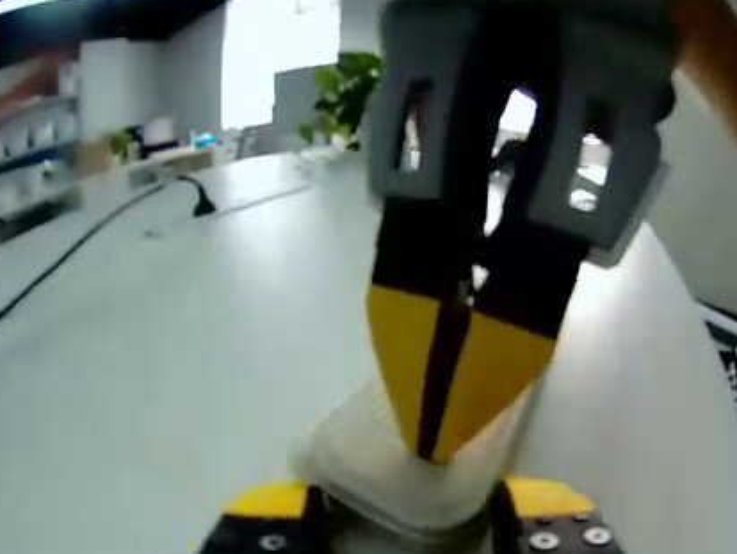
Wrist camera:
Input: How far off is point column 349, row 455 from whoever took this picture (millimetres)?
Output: Roughly 103 mm from the viewpoint.
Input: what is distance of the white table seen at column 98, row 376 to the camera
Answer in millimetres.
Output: Close to 171 mm.
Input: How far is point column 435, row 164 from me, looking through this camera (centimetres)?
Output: About 9.2 cm.
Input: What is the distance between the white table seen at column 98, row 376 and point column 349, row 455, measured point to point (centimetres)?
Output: Close to 16.9 cm.
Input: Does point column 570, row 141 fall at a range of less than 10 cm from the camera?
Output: Yep.
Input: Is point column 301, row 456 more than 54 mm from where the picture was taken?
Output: Yep.
